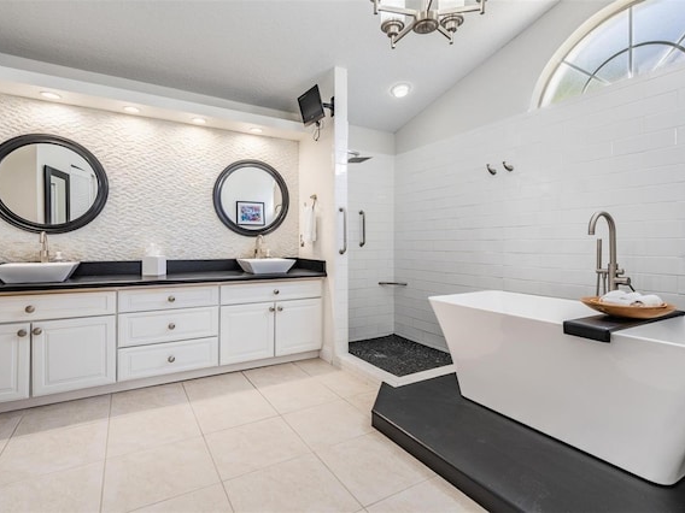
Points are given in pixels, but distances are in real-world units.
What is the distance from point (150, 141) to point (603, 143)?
3.65 m

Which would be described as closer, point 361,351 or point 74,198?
point 74,198

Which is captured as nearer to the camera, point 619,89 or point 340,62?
point 619,89

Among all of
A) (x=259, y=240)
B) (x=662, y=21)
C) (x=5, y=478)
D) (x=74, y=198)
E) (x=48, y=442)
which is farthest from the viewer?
(x=259, y=240)

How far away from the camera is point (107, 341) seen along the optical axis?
2.61 m

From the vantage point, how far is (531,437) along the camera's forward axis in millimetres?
1947

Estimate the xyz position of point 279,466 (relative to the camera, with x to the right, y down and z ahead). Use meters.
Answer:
(-0.32, 1.07, 1.85)

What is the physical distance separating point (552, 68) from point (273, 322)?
125 inches

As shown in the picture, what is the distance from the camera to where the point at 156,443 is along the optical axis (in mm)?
2052

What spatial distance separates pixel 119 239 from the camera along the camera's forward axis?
316cm

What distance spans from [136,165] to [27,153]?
2.45ft

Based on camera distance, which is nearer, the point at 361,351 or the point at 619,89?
the point at 619,89

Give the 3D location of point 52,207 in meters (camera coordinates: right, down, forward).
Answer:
(-2.32, -0.39, 2.90)

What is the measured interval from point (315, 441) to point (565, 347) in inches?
55.7

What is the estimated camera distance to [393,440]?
208 centimetres

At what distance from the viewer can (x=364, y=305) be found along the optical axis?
441 centimetres

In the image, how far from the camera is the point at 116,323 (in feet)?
8.68

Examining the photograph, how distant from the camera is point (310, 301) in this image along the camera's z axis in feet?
11.4

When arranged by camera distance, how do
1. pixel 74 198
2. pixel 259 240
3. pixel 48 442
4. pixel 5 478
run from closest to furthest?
pixel 5 478 → pixel 48 442 → pixel 74 198 → pixel 259 240

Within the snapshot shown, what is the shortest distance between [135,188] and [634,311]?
12.0 feet

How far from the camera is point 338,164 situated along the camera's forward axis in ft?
10.9

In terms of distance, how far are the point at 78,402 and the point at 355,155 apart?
3.46 m

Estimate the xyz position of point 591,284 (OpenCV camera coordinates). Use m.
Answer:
(1.81, 0.21, 2.68)
